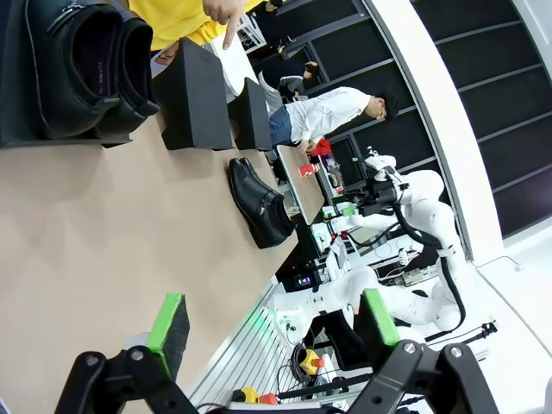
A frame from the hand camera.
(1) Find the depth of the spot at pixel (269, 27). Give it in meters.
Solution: Depth: 4.38 m.
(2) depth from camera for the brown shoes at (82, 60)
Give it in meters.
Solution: It's 0.28 m away.
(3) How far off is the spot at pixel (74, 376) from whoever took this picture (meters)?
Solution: Roughly 0.08 m.
